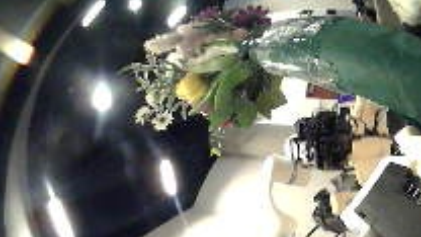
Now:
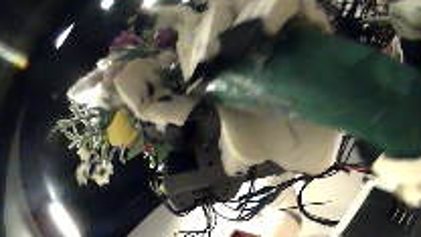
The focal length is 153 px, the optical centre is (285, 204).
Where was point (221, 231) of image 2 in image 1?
out of view
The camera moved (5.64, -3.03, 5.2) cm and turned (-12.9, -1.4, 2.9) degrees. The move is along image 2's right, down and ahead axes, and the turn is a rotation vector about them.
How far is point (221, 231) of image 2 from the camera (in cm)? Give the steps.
Same point in image 1: out of view, so can't triangulate
Depth by eye ≈ 195.3 cm
